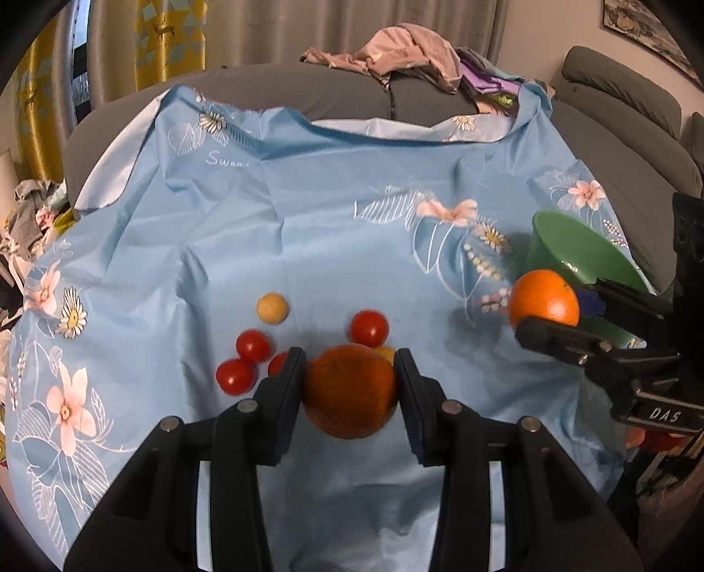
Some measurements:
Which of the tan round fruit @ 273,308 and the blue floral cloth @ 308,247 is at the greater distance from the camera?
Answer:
The blue floral cloth.
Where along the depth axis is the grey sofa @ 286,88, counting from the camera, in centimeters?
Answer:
42.0 cm.
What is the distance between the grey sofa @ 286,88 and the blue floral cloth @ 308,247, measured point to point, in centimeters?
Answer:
39.2 cm.
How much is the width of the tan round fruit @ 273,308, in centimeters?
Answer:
2.6 cm.
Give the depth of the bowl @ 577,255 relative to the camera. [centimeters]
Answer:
29.8 cm.
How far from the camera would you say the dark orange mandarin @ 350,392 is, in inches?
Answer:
3.7 in.
